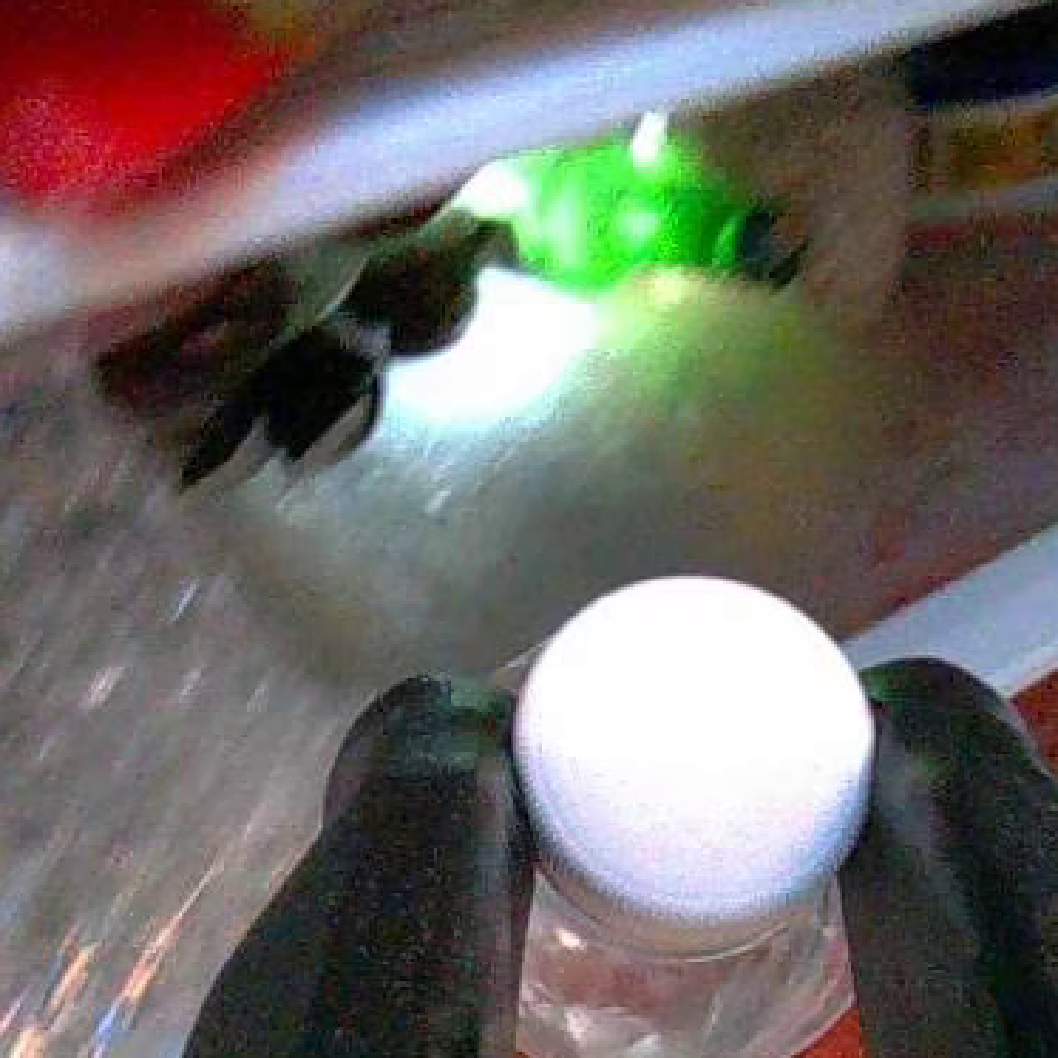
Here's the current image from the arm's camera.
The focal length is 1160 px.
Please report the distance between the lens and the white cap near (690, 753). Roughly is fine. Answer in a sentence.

The distance between the lens and the white cap near (690, 753) is 4 inches.

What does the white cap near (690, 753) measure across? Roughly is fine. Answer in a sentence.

A gripper closing on the white cap near (690, 753) needs an opening of about 1 inch.

